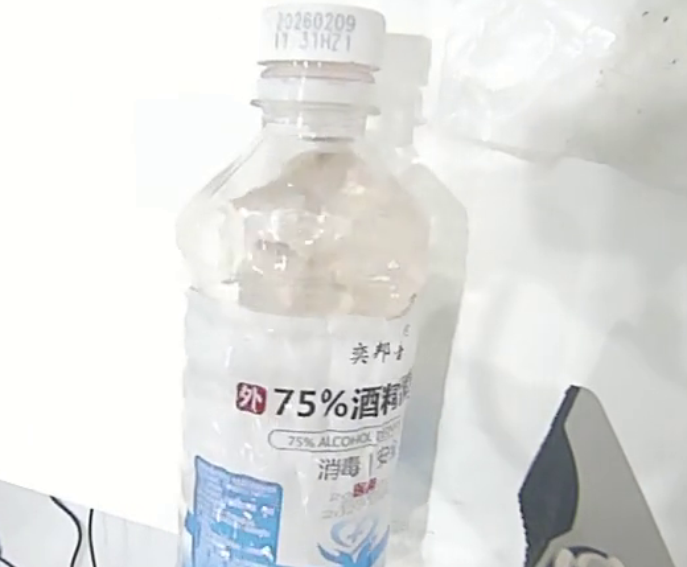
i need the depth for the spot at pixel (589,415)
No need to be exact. approx. 0.12 m
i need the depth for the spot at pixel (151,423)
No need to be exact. approx. 0.24 m
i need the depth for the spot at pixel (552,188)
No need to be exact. approx. 0.18 m
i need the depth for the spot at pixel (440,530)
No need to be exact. approx. 0.21 m
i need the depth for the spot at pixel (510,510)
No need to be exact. approx. 0.20 m
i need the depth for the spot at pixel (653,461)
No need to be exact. approx. 0.19 m
